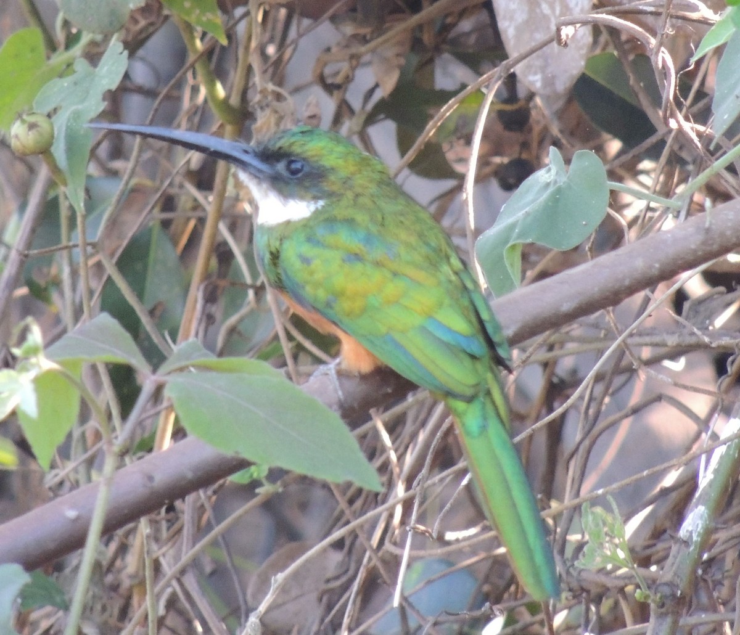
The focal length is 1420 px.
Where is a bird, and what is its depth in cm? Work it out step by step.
Position in the image: (386, 300)
Edges: (267, 141), (556, 593)
Size in the image = √((556 - 267)² + (593 - 141)²) = 536 px
Real size ≈ 13.8 cm
Distance from the camera = focal length × real size / size in the image = 1420 × 13.8 / 536 = 36.6 cm
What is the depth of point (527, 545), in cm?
31.7
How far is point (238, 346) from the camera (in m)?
0.453
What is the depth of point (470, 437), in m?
0.337
